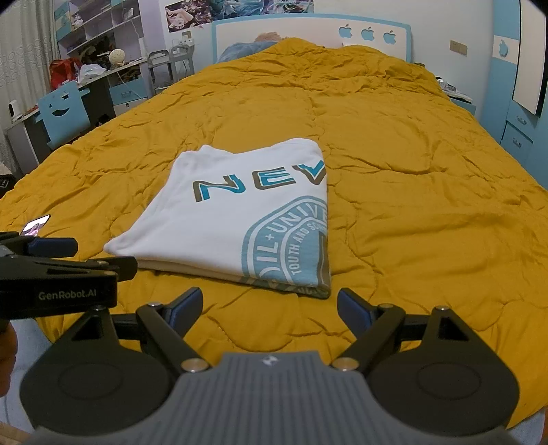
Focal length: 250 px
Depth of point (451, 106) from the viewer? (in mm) 862mm
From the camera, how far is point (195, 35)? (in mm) 1687mm
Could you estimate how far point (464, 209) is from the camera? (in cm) 29.9cm
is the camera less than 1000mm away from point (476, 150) yes
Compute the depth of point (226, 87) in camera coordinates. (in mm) 1077mm
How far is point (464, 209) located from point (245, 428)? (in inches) 15.6in
